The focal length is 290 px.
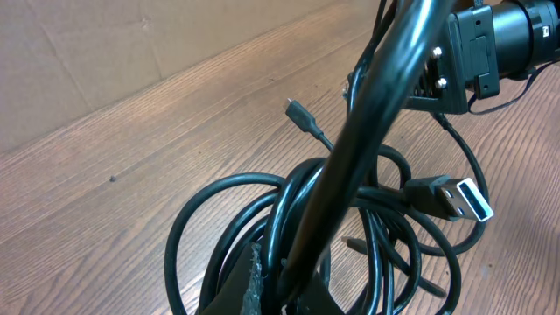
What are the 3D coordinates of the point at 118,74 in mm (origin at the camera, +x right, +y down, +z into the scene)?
(-299, -153, 519)

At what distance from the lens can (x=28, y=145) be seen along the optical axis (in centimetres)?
46.6

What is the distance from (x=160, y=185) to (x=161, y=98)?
20.4 cm

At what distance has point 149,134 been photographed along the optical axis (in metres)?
0.49

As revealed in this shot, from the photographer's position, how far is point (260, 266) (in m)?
0.08

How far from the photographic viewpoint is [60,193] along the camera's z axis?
1.357 feet

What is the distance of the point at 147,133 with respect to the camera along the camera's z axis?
1.623 ft

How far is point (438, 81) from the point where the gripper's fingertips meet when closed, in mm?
174

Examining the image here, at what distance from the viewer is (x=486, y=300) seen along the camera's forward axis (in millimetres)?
349

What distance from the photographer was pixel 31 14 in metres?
0.39

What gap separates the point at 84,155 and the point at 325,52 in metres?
0.54

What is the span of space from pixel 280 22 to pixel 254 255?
767 millimetres

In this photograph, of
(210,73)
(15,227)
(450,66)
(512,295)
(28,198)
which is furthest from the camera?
(210,73)

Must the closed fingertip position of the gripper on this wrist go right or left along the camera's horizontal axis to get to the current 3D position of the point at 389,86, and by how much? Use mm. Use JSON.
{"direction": "right", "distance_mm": 19}

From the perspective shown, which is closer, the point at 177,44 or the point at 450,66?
the point at 450,66

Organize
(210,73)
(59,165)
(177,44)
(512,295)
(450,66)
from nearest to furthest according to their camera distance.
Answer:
(450,66) → (512,295) → (59,165) → (177,44) → (210,73)

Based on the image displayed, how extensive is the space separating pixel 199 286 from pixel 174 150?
8.96 inches

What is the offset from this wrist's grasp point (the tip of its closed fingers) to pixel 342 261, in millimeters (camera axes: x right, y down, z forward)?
(82, 102, 277)

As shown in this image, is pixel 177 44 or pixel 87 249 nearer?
pixel 87 249

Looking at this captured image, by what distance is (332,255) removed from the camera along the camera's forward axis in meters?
0.38

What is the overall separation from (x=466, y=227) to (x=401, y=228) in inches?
14.56

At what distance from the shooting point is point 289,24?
2.490 ft

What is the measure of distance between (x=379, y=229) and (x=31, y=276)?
427 millimetres

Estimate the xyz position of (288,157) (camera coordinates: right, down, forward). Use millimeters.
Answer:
(12, -1, 476)

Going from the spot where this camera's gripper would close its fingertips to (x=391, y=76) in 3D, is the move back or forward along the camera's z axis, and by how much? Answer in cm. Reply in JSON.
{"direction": "back", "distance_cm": 4.8}

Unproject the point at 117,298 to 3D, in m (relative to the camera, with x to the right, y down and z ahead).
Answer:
(-0.192, 0.166, 0.331)

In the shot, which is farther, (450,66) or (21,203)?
(21,203)
